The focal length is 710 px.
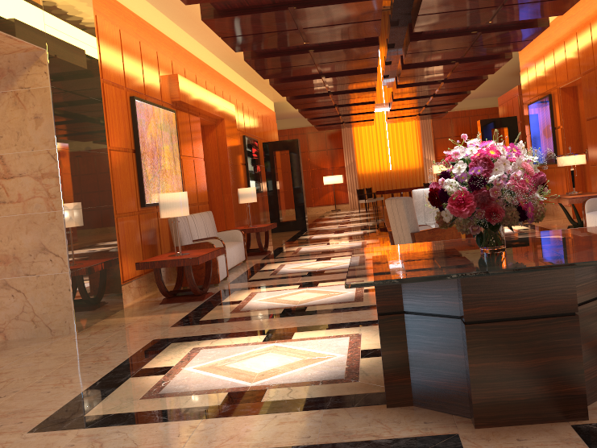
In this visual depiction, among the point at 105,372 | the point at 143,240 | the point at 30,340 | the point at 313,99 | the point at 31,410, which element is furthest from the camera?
the point at 313,99

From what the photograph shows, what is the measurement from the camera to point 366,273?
3.46m

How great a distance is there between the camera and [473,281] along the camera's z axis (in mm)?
3279

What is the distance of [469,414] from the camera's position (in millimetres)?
3463

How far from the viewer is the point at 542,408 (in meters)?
3.28

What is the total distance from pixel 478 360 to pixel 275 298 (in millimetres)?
4721

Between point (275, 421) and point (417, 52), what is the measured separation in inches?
374

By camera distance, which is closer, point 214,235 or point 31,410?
point 31,410

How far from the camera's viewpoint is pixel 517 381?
3287mm

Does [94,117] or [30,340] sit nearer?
[30,340]

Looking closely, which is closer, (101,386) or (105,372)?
(101,386)

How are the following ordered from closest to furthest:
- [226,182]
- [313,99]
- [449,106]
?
[226,182] → [313,99] → [449,106]

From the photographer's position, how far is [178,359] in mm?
5417

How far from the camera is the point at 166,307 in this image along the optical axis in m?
8.10

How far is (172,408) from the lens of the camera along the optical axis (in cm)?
420

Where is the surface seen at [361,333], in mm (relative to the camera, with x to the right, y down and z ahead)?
(494, 859, 5620)

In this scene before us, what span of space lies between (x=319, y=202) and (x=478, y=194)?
89.9 ft

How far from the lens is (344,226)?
754 inches

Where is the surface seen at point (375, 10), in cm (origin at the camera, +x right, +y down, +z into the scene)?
(96, -265, 872)

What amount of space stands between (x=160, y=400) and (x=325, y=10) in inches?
222

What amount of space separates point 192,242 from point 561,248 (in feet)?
22.5

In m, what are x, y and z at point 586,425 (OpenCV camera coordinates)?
(1.29, 0.90, 3.21)

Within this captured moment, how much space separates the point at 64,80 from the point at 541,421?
5.72 metres
